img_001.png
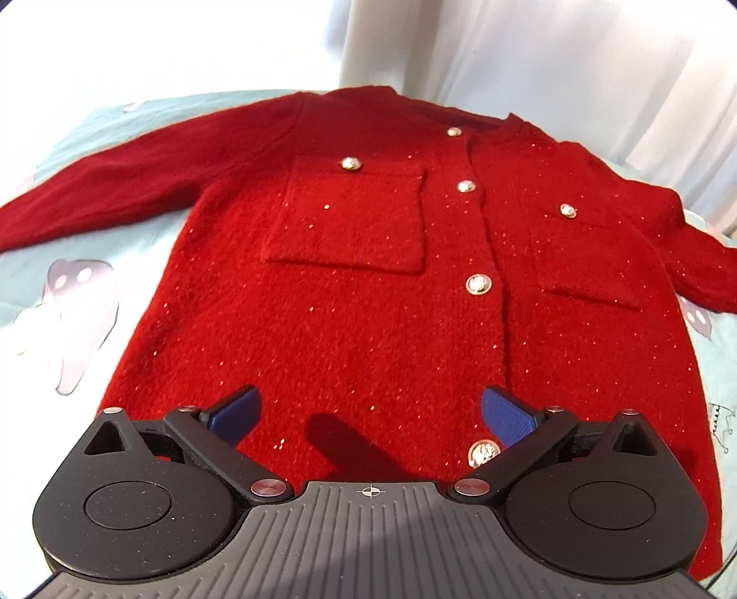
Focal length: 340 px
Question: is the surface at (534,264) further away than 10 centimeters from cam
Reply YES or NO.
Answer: YES.

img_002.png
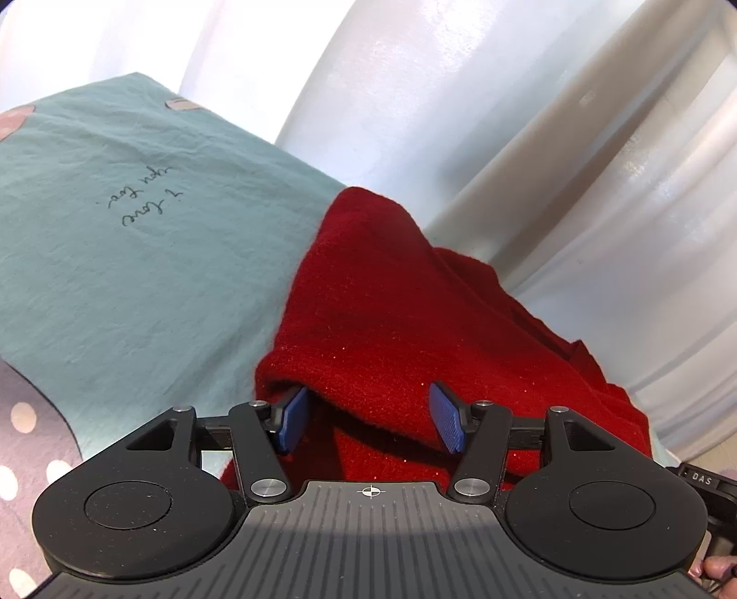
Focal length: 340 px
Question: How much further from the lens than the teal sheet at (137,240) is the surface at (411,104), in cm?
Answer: Around 15.1 centimeters deeper.

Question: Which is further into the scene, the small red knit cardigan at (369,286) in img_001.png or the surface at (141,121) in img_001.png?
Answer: The surface at (141,121) in img_001.png is more distant.

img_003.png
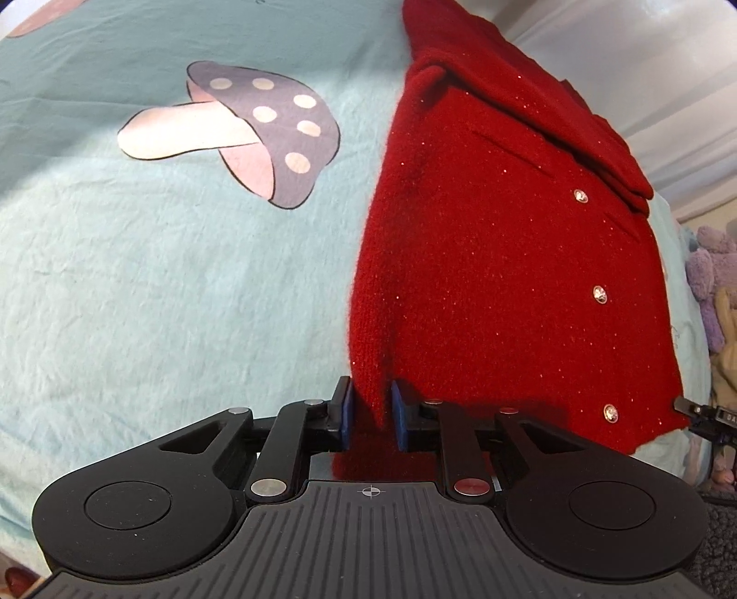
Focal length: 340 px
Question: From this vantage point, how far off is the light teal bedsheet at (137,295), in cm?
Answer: Maybe 13.0 centimeters.

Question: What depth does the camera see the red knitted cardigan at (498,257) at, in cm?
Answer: I'd say 21.4 centimeters.

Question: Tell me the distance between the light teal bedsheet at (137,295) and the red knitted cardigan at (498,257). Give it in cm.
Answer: Best guess: 20.6 centimeters.

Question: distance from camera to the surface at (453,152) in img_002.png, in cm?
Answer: Roughly 37.6 centimeters from the viewpoint.

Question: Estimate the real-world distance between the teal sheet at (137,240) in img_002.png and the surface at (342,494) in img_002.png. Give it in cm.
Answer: roughly 21.9 centimeters

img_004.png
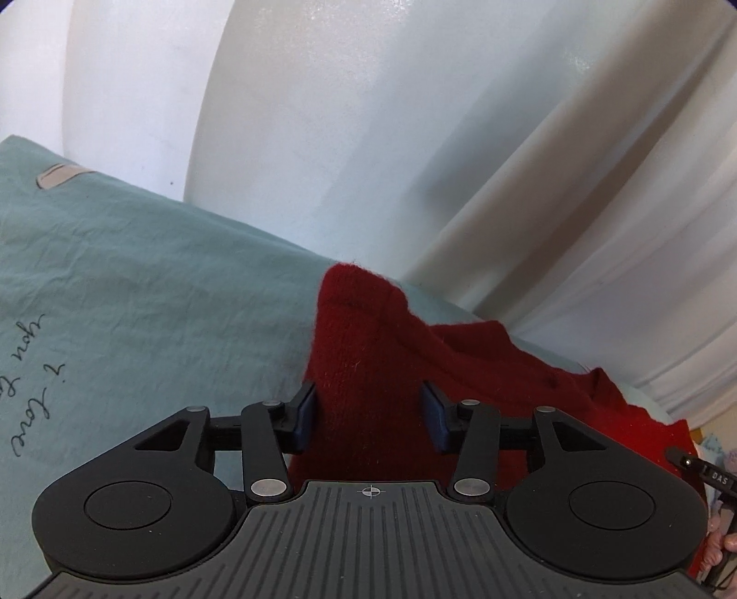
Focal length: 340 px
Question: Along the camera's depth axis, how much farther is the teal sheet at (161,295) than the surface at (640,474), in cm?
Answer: The teal sheet at (161,295) is 14.1 centimeters farther back.

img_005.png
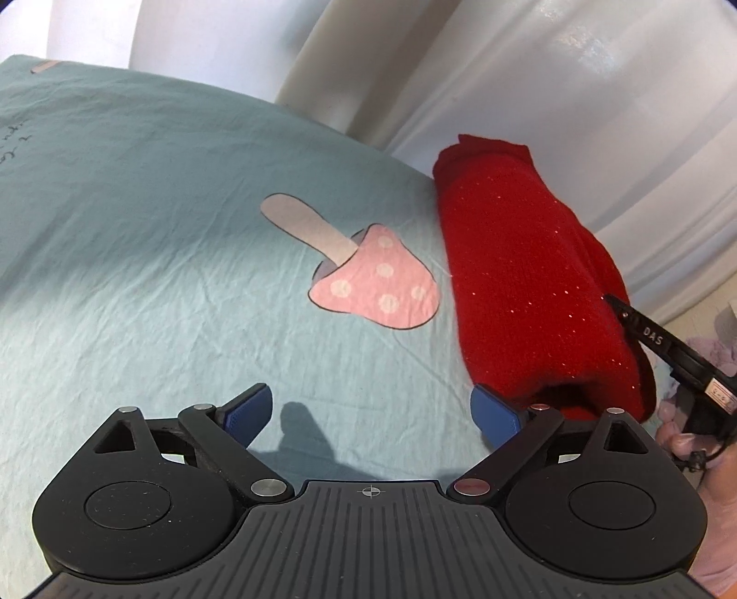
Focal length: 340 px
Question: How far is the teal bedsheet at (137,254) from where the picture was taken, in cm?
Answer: Approximately 17.7 centimeters.

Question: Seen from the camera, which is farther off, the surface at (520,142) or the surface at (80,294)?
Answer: The surface at (520,142), by depth.

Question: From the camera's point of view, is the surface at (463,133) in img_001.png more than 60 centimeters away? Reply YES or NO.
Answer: NO.

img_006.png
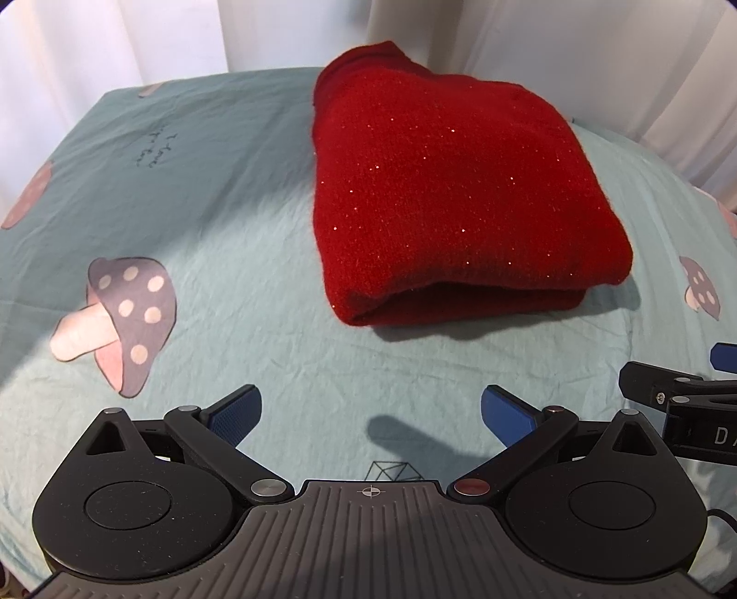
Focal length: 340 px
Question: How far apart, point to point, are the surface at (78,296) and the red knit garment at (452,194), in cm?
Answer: Straight line: 33.7 centimeters.

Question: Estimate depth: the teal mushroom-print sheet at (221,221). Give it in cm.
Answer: Maybe 28.9 centimeters.

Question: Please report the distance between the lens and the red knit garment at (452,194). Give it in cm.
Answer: 19.5 centimeters from the camera.

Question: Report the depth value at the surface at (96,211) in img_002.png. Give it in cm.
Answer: It's 18.7 centimeters away.

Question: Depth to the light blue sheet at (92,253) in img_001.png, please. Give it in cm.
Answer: About 25.4 centimeters from the camera.

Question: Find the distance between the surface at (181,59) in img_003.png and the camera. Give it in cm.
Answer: It's 17.2 centimeters away.

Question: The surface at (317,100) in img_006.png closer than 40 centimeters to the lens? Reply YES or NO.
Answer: YES.

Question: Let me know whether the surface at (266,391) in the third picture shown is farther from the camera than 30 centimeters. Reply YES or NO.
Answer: NO.

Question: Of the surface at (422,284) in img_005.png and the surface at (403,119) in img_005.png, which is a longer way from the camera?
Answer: The farther one is the surface at (403,119) in img_005.png.

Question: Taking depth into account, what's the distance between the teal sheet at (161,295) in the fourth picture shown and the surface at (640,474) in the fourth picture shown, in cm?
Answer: Around 24.4 centimeters, point to point.

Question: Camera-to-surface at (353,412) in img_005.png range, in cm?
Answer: 19.3 centimeters from the camera.

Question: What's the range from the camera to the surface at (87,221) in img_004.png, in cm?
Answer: Roughly 19.3 centimeters.

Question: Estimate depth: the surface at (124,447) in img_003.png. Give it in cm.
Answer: About 11.0 centimeters from the camera.

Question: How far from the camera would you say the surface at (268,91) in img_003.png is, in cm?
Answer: Roughly 19.2 centimeters from the viewpoint.

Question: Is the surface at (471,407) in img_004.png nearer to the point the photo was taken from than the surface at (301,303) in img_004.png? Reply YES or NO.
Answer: YES.

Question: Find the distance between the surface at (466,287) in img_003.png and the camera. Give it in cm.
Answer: The camera is 19.5 centimeters from the surface at (466,287) in img_003.png.

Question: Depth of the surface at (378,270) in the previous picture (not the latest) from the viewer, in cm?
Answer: Roughly 26.6 centimeters from the viewpoint.

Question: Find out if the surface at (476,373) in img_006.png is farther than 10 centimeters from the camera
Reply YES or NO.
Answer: YES.

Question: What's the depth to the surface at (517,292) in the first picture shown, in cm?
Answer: I'd say 22.9 centimeters.

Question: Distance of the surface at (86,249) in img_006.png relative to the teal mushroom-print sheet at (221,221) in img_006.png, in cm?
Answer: roughly 16.5 centimeters

